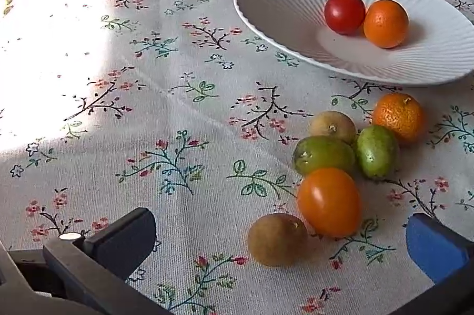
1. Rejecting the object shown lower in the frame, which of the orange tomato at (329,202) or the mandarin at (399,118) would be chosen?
the mandarin
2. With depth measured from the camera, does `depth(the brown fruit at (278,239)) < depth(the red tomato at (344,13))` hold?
yes
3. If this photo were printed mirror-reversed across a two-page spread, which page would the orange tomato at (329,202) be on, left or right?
left
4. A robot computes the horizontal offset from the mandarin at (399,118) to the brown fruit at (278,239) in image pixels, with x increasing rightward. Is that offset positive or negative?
negative
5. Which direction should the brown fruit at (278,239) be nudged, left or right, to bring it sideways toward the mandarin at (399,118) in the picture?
right
